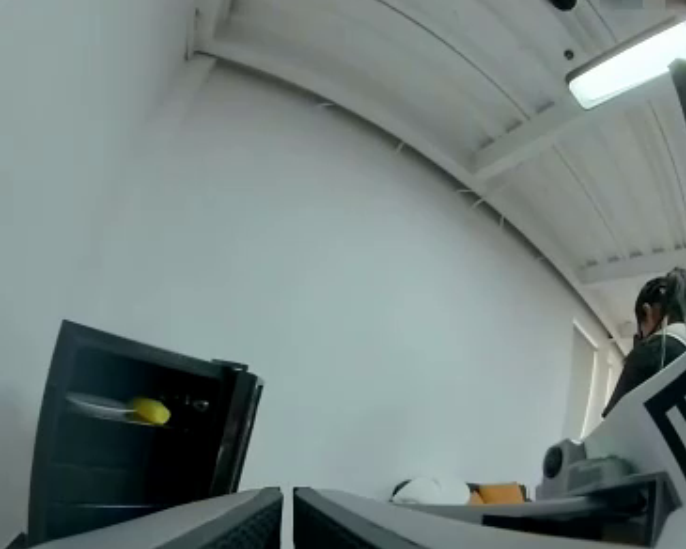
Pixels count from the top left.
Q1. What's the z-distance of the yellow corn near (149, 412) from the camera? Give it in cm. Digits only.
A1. 48.7

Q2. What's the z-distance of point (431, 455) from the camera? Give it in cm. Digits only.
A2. 149.5

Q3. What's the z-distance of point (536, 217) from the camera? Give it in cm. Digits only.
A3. 250.0

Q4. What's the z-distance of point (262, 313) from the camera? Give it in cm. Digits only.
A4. 126.7

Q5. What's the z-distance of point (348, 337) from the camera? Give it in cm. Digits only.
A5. 144.6

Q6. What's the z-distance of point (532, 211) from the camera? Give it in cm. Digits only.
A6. 243.3

